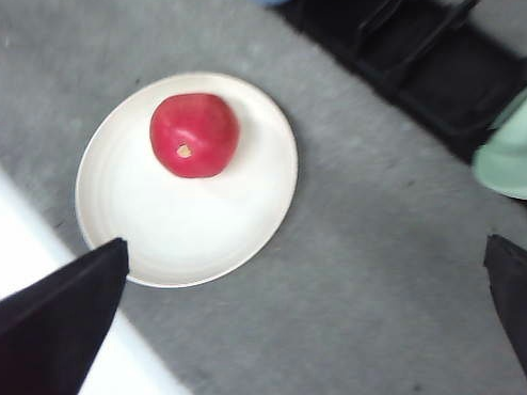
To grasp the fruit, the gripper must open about 74 mm.
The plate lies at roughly 440 mm from the camera.
